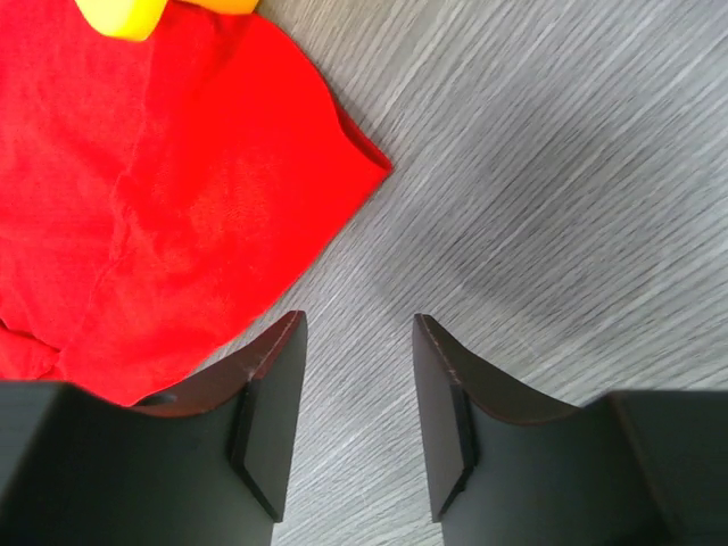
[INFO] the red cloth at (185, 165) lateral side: left
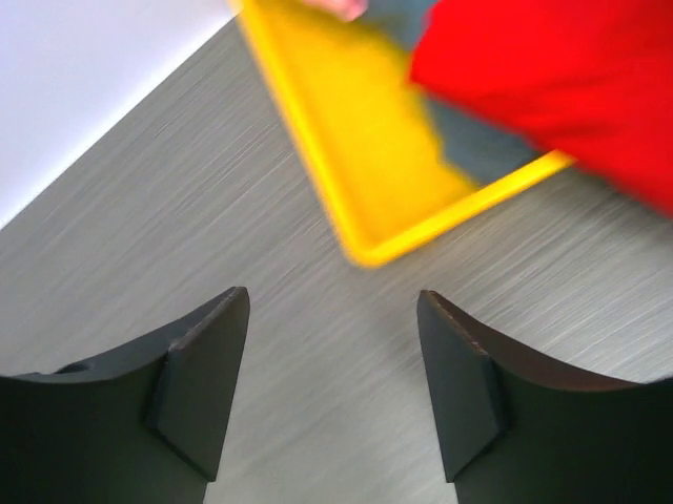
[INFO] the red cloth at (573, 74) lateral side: right
